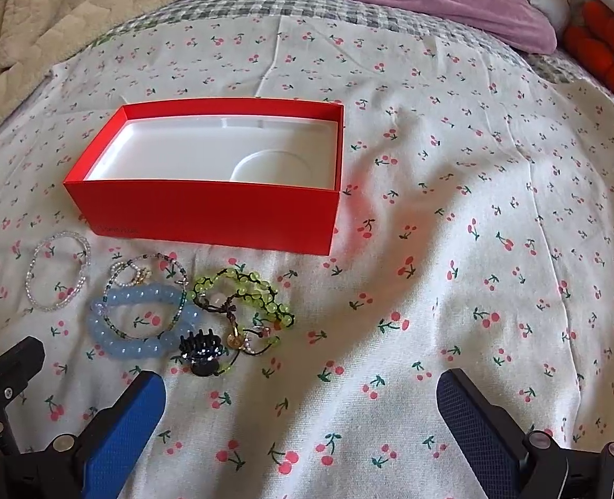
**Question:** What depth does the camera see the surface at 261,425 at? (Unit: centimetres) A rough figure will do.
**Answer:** 15 centimetres, roughly.

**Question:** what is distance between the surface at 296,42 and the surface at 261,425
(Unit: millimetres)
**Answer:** Looks like 412 millimetres.

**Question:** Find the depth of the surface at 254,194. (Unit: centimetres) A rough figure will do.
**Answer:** It's 17 centimetres away.

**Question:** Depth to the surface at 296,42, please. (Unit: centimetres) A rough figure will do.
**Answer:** I'd estimate 35 centimetres.

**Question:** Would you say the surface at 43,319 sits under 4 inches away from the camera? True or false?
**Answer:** false

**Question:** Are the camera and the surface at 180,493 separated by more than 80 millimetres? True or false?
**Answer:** true

